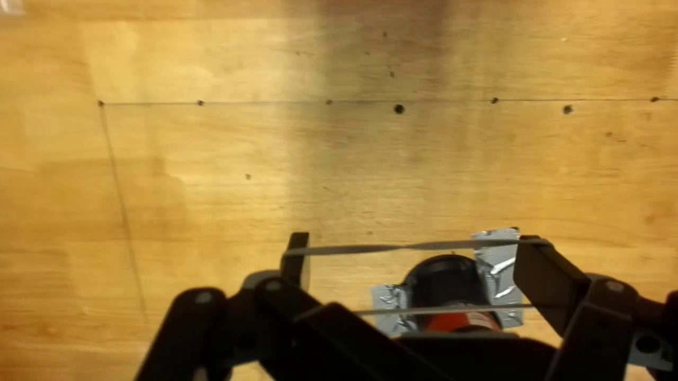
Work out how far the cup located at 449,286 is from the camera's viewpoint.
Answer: About 393mm.
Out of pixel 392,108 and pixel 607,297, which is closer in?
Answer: Pixel 607,297.
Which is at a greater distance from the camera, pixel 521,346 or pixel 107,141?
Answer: Pixel 107,141.
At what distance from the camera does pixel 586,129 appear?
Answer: About 376mm.
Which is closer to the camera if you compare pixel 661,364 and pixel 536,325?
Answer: Pixel 661,364.
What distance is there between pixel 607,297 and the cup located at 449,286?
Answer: About 292mm.
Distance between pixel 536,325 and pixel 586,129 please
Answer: About 227mm.
